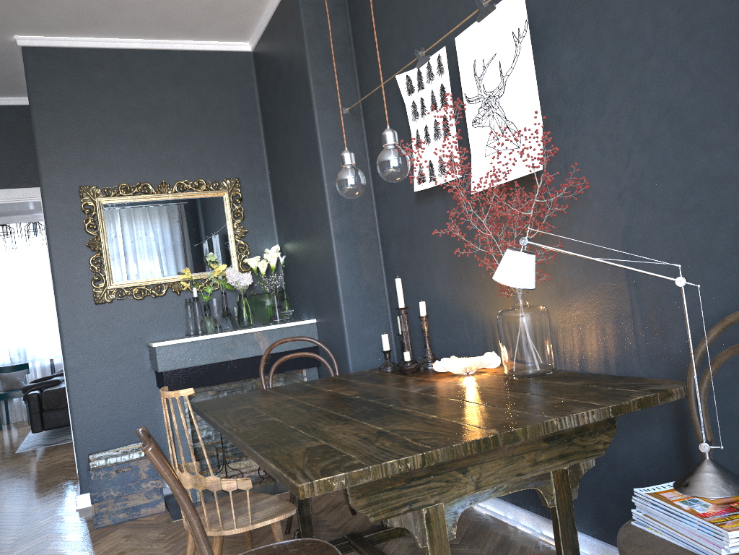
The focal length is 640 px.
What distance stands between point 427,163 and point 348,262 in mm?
922

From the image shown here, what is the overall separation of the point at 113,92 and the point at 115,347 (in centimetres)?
169

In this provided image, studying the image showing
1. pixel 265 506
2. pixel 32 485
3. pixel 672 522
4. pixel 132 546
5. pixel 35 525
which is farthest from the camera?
pixel 32 485

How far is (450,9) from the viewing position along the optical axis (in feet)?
9.16

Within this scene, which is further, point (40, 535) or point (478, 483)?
point (40, 535)

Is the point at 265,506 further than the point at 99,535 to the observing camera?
No

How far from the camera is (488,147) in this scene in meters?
2.50

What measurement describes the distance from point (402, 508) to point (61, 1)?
3.60m

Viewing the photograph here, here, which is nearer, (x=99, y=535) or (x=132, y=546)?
(x=132, y=546)

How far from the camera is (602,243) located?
7.02ft

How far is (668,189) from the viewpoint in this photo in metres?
1.87

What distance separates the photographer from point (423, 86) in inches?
114

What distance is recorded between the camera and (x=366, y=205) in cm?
374

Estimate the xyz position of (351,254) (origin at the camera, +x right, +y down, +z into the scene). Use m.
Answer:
(-0.11, -0.19, 3.68)

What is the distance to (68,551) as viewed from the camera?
3246 mm

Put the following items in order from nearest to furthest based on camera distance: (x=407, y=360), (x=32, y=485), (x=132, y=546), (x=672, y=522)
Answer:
(x=672, y=522) → (x=407, y=360) → (x=132, y=546) → (x=32, y=485)

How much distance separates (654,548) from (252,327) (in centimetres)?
306

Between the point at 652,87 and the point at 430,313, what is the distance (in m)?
1.68

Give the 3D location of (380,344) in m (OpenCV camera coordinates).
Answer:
(0.06, 0.33, 3.71)

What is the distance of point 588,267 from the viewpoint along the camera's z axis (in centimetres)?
221

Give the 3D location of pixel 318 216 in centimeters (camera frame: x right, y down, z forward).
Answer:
(-30, -42, 379)

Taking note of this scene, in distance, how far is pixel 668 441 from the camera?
1987 millimetres

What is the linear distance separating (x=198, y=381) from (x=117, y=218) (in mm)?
1268
